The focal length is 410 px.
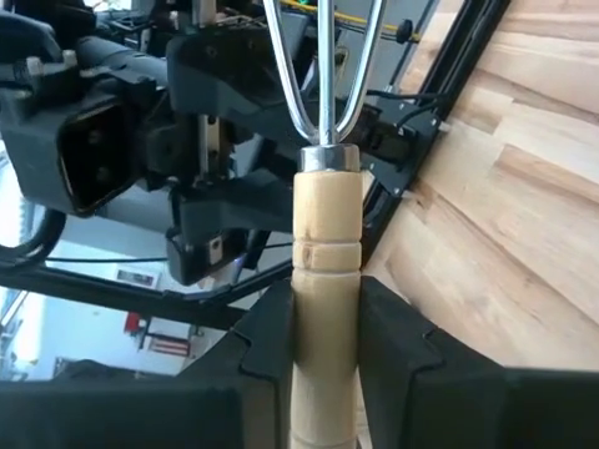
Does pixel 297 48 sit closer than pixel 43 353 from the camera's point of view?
Yes

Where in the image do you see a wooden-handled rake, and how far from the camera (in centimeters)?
(321, 255), 9.5 centimeters

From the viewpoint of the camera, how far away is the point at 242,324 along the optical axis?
75 millimetres

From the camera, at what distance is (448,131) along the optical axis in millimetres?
560

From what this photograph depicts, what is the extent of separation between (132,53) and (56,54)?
0.131 feet

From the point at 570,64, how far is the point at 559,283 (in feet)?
0.723

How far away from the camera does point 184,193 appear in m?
0.215

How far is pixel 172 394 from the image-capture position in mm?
34

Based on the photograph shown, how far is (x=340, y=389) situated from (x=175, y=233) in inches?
6.31

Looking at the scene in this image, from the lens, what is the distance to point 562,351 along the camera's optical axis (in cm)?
34.3

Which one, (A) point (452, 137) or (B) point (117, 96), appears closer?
(B) point (117, 96)

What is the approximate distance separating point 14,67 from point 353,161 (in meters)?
0.183

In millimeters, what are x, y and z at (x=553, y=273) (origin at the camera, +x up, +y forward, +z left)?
(-44, 368, -226)

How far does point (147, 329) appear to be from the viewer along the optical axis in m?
5.244

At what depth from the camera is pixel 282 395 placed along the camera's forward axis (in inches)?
2.63

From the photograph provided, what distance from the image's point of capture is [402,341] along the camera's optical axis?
71 millimetres

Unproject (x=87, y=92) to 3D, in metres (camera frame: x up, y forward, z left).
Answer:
(0.062, 0.186, 0.100)

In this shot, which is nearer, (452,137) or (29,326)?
(452,137)
